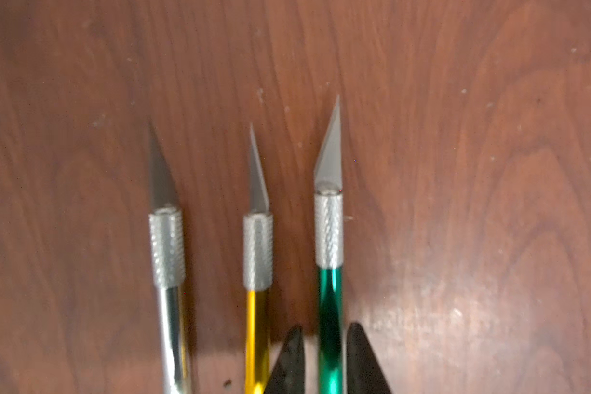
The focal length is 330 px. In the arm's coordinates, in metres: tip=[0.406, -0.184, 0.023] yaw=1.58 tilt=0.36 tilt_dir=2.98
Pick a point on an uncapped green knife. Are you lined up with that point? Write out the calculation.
Uncapped green knife: pixel (329, 292)
Going straight down, the gripper lands at: (327, 327)
Error right in the picture ≈ 0.000 m
Error up in the picture ≈ 0.011 m
Picture right, in the arm's axes = (cos(yaw), sin(yaw)) = (cos(1.58), sin(1.58)) = (-0.009, 1.000)
Picture up, in the arm's axes = (-sin(yaw), cos(yaw)) = (-1.000, -0.009)
Move = error right × picture right + error up × picture up = 0.000 × (-0.009, 1.000) + 0.011 × (-1.000, -0.009) = (-0.011, 0.000) m
New position = tip + move = (0.406, -0.184) + (-0.011, 0.000) = (0.395, -0.184) m
Distance to move = √((-0.011)² + 0.000²) = 0.011 m
Lined up (within 0.02 m)? 0.011 < 0.02, so yes
